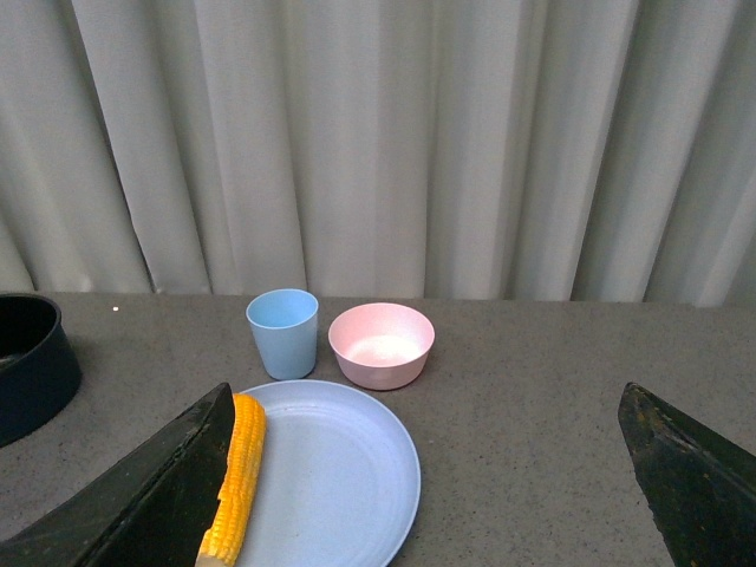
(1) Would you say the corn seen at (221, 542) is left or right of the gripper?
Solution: left
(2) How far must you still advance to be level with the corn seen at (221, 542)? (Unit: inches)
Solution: 4.7 inches
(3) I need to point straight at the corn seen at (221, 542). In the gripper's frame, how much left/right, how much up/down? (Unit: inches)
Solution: 4.7 inches left, 9.9 inches down
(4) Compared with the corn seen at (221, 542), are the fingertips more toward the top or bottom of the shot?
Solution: top
